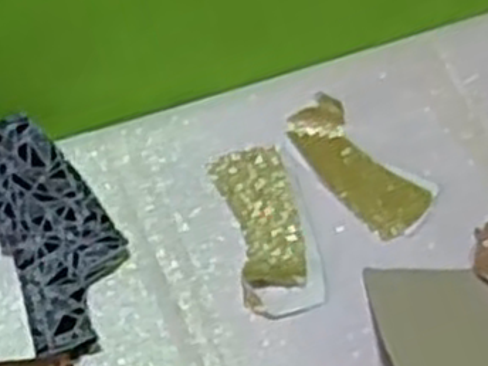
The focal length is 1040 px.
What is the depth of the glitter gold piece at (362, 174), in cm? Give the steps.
Edge pixels: (296, 111), (413, 226)
Actual span ≈ 11.8 cm
Span in pixels = √((413 − 296)² + (226 − 111)²) = 164 px
Distance = focal length × actual span ÷ span in pixels = 1040 × 11.8 ÷ 164 = 74.8 cm
